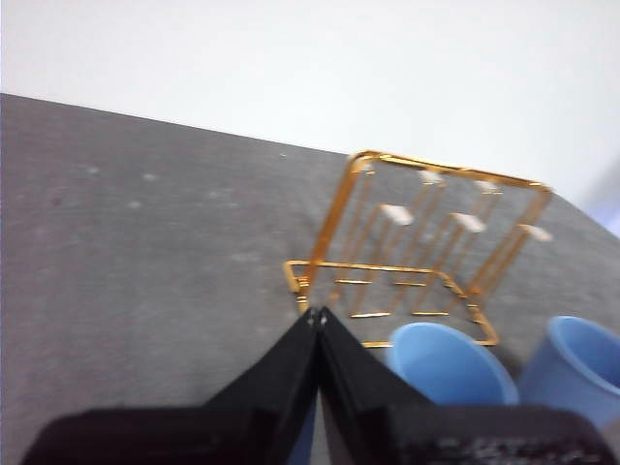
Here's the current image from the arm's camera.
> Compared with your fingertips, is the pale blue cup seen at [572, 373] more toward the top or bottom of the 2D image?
bottom
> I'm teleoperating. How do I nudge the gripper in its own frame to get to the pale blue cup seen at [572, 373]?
194 millimetres to the right, 146 millimetres down, 162 millimetres forward
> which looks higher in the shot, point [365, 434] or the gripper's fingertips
the gripper's fingertips
